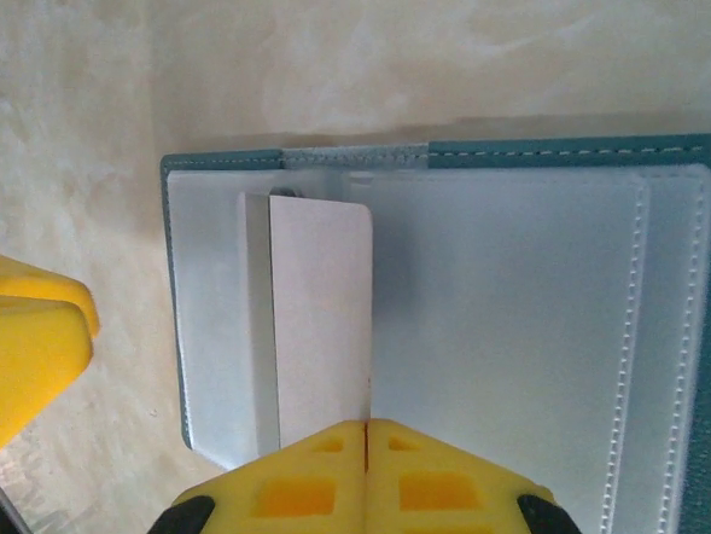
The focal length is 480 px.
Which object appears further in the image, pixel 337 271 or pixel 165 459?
pixel 165 459

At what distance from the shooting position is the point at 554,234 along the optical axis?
0.085 m

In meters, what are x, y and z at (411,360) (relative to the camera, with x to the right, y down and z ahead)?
(0.012, 0.021, 0.104)

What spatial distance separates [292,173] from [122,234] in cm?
10.6

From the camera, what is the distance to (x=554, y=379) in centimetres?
8.9

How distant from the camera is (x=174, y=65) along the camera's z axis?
154 mm

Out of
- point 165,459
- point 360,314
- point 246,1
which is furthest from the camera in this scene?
point 165,459

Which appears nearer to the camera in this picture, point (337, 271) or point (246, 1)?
point (337, 271)

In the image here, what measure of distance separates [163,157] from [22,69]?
13.3 centimetres

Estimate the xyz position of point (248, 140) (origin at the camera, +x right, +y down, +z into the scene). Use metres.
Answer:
(-0.031, -0.036, 0.136)

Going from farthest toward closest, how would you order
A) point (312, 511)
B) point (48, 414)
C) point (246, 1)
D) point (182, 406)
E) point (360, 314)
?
point (48, 414) → point (182, 406) → point (246, 1) → point (360, 314) → point (312, 511)

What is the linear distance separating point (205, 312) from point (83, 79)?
12.0cm

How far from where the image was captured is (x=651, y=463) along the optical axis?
8.0cm

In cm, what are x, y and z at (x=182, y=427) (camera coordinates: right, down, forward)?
(-6.5, 6.1, 17.9)

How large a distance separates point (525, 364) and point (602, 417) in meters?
0.016

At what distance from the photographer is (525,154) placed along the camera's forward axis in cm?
8.7

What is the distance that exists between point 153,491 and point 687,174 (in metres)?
0.228

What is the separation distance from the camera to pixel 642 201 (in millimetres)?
76

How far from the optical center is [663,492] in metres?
0.079

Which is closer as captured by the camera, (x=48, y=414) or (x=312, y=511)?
(x=312, y=511)

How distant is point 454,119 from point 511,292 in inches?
1.45

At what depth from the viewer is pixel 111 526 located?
248 millimetres

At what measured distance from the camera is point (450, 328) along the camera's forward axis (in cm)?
9.7
